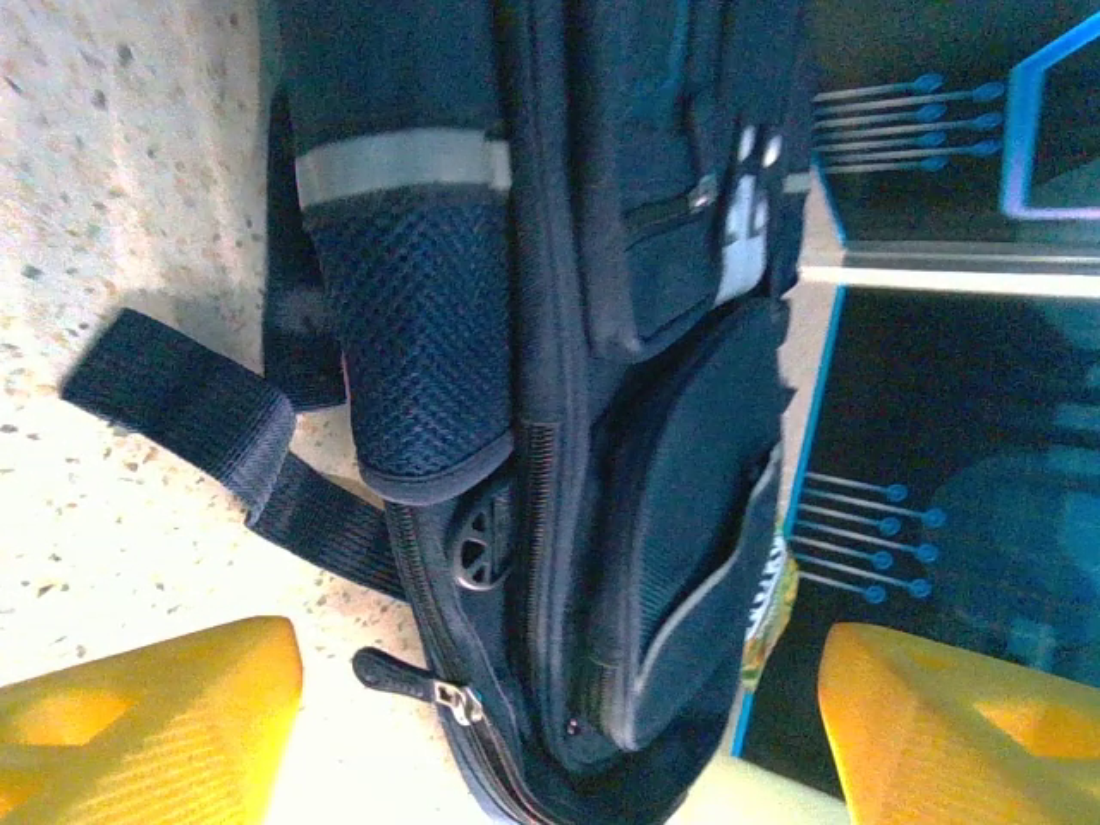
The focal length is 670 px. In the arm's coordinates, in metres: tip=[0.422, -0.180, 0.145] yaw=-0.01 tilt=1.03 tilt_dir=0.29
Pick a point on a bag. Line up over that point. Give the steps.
Bag: pixel (537, 198)
Spot straight below the gripper: (120, 493)
Error right in the picture ≈ 0.066 m
Error up in the picture ≈ 0.069 m
Picture right, in the arm's axes = (cos(yaw), sin(yaw)) = (cos(-0.01), sin(-0.01)) = (1.000, -0.010)
Picture up, in the arm's axes = (-sin(yaw), cos(yaw)) = (0.010, 1.000)
Move = error right · picture right + error up · picture up = 0.066 · (1.000, -0.010) + 0.069 · (0.010, 1.000) = (0.067, 0.068) m
New position = tip + move = (0.422, -0.180) + (0.067, 0.068) = (0.489, -0.112) m
Length of the move = √(0.067² + 0.068²) = 0.095 m
Lined up before the move (within 0.02 m)? 0.095 ≥ 0.02, so no
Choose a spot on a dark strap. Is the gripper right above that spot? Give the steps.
Dark strap: pixel (146, 378)
Spot straight below the gripper: (120, 493)
Error right in the picture ≈ 0.004 m
Error up in the picture ≈ 0.028 m
Picture right, in the arm's axes = (cos(yaw), sin(yaw)) = (cos(-0.01), sin(-0.01)) = (1.000, -0.010)
Picture up, in the arm's axes = (-sin(yaw), cos(yaw)) = (0.010, 1.000)
Move = error right · picture right + error up · picture up = 0.004 · (1.000, -0.010) + 0.028 · (0.010, 1.000) = (0.004, 0.028) m
New position = tip + move = (0.422, -0.180) + (0.004, 0.028) = (0.426, -0.152) m
Length of the move = √(0.004² + 0.028²) = 0.028 m
Lined up (within 0.02 m)? 0.028 ≥ 0.02, so no
